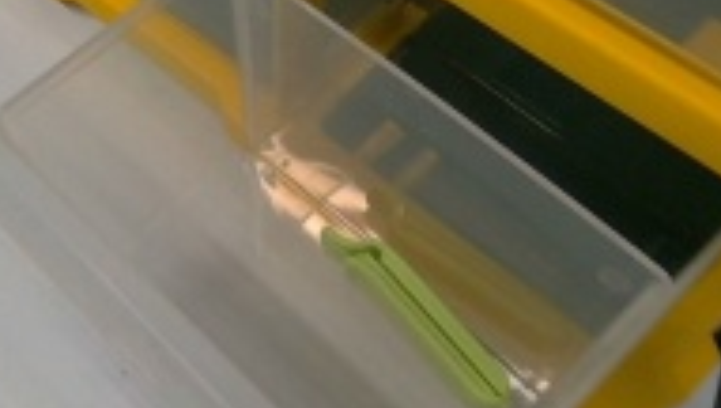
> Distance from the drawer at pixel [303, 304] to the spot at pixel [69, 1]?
Roughly 6.1 inches.
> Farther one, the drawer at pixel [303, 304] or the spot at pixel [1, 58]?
The more distant is the spot at pixel [1, 58].
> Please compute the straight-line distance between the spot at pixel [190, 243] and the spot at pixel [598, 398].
Somewhere around 5.0 inches.
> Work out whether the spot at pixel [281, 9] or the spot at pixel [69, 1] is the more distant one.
The spot at pixel [69, 1] lies farther out.
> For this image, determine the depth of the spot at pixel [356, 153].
Somewhere near 8.2 inches.
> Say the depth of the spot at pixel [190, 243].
The depth is 10.3 inches.
